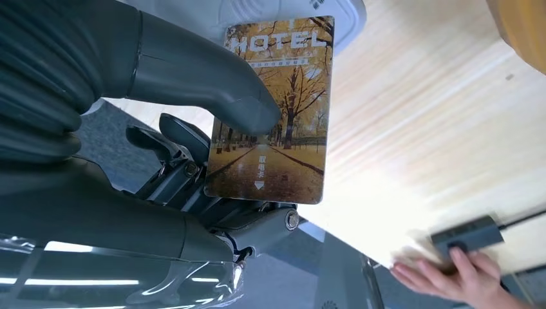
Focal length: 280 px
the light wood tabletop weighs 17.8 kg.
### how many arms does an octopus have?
eight

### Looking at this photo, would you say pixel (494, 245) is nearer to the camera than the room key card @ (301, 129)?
no

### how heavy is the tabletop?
the tabletop weighs 17.8 kg.

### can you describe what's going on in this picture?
a black robotic hand is holding a card printed with an autumn scene of trees and a path. behind it is a light wood surface with a pale plastic item near the top. at the lower right, a person's hand is next to a small dark box with a cable.

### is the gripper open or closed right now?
closed on a card

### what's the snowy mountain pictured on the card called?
it's not a mountain, it shows autumn trees

